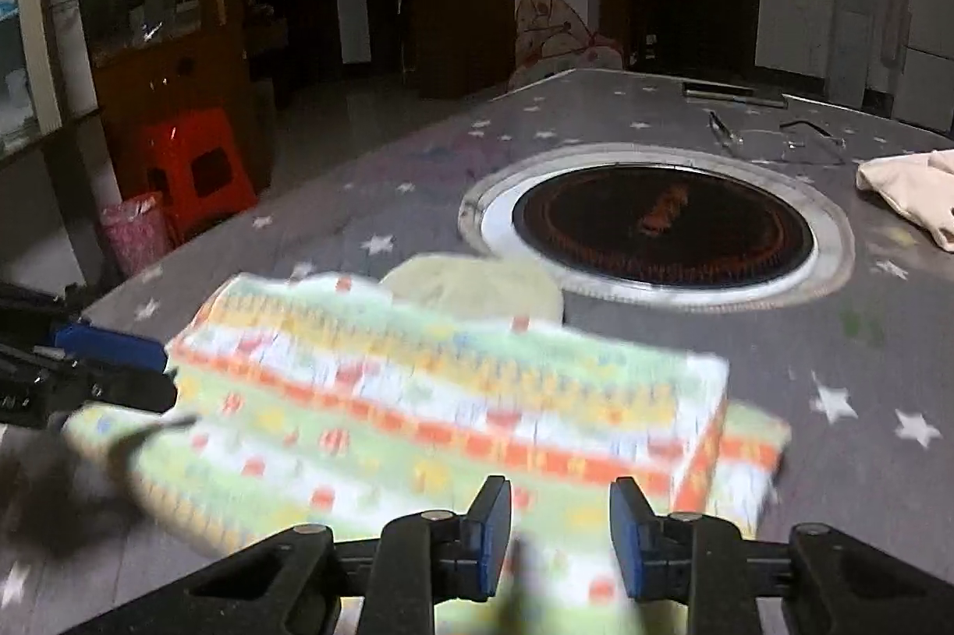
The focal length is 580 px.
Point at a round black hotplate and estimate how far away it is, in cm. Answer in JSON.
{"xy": [638, 224], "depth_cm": 43.4}
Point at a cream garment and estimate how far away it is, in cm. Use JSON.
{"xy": [946, 192], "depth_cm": 42.3}
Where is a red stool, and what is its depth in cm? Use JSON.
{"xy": [192, 160], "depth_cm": 161.7}
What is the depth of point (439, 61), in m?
3.503
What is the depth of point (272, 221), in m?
0.447
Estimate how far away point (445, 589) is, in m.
0.093
